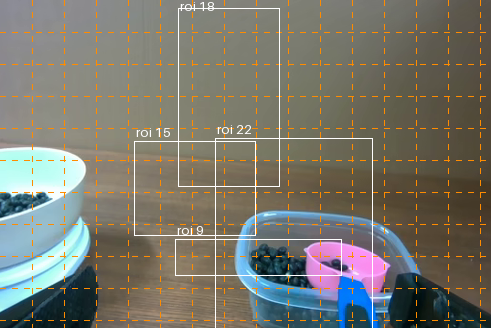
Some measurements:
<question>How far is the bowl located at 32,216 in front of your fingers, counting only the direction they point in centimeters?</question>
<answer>15</answer>
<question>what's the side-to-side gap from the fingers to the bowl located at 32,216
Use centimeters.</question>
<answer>left 19</answer>
